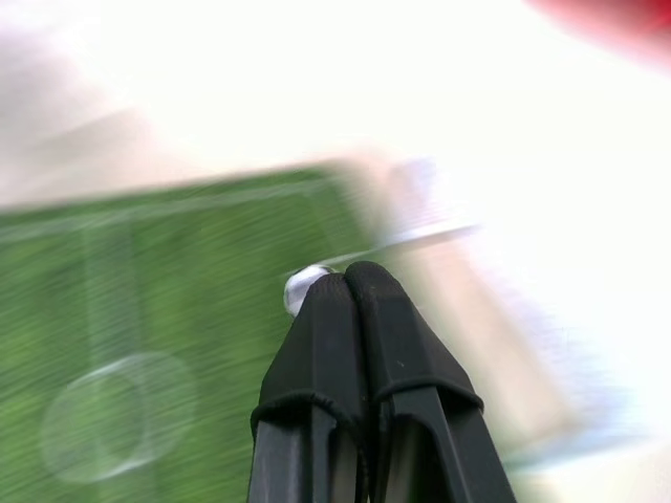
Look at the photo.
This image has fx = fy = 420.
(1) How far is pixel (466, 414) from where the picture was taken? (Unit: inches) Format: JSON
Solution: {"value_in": 2.4}
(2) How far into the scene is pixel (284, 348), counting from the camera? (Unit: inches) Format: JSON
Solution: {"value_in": 2.6}
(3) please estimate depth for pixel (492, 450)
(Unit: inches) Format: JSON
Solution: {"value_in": 2.3}
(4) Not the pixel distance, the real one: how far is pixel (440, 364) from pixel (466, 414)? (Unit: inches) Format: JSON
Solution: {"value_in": 0.3}
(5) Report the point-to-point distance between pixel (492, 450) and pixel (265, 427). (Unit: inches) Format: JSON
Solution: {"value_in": 1.3}
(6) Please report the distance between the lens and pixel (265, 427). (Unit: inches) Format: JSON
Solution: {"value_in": 2.4}
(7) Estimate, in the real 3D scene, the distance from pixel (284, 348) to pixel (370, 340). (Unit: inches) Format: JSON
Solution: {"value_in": 0.6}
